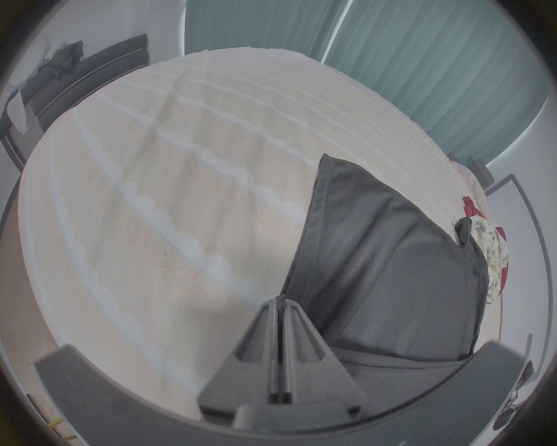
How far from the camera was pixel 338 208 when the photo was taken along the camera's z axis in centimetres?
14.5

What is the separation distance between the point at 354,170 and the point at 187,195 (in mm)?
183

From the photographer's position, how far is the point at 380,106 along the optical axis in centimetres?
47.9

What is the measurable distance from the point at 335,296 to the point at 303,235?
0.06 metres

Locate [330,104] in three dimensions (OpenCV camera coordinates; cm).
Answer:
(12.0, -27.6, 29.2)

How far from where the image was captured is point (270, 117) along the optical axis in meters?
0.20

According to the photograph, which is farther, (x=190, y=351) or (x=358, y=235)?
(x=358, y=235)

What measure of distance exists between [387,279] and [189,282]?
17.5cm

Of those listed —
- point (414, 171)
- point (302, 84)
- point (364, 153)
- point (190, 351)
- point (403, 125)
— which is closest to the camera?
point (190, 351)

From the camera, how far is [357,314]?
10.8 centimetres

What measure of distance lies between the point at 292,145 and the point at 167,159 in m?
0.15

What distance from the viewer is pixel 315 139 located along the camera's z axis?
0.671 feet

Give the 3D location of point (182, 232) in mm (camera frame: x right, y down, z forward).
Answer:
(-74, 7, 107)

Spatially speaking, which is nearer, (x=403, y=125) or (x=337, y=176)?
(x=337, y=176)

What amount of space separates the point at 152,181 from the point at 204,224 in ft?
0.24

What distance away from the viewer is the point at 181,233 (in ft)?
0.35

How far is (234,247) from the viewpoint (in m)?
0.11

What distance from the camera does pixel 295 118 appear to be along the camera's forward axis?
219 millimetres

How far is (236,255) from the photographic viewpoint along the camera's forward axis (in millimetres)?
111

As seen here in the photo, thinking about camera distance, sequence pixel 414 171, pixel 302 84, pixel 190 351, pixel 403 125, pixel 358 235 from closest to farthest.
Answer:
pixel 190 351 < pixel 358 235 < pixel 414 171 < pixel 302 84 < pixel 403 125

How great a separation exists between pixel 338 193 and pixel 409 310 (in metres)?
0.15

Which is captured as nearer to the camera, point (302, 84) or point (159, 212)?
point (159, 212)

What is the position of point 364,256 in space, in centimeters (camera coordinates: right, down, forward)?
(7.8, 3.1, 12.7)
